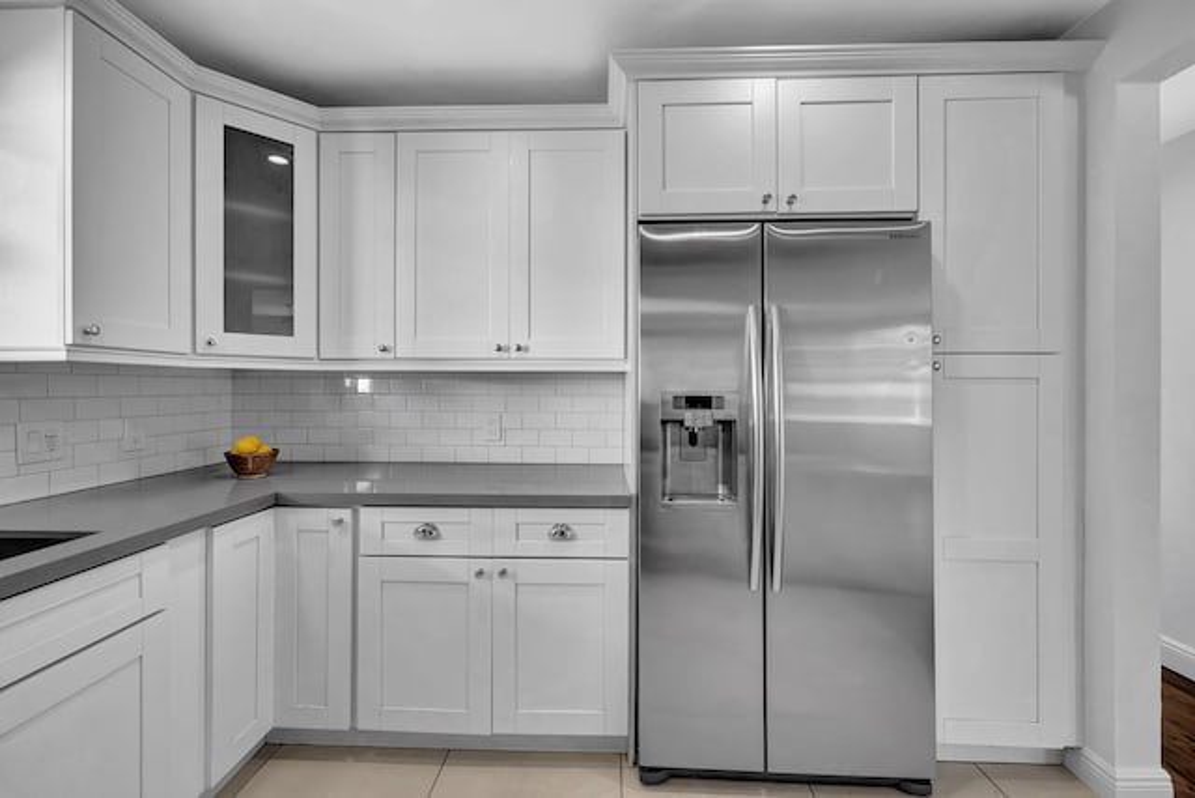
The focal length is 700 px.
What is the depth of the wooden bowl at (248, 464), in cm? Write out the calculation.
Edge pixels: (224, 455), (278, 453)
Real span ≈ 20.4 cm
Apparent span = √((278 − 224)² + (455 − 453)²) = 54 px
Distance = focal length × real span / apparent span = 700 × 20.4 / 54 = 264.4 cm
